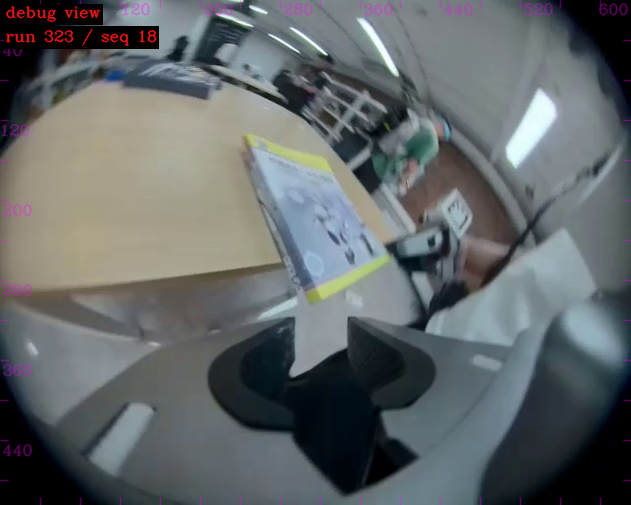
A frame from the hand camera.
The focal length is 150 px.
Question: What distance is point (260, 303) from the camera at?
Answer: roughly 85.0 cm

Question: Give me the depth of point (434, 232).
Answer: roughly 23.1 cm

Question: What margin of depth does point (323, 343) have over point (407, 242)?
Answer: roughly 68.6 cm

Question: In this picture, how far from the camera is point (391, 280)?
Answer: roughly 215.5 cm

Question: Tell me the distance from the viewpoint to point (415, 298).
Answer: roughly 259.6 cm

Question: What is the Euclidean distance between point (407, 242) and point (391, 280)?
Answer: roughly 223.4 cm

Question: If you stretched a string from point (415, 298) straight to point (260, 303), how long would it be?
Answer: roughly 300.8 cm

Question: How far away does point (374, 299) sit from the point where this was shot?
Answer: roughly 158.1 cm

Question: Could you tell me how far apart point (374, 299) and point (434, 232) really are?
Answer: roughly 155.6 cm

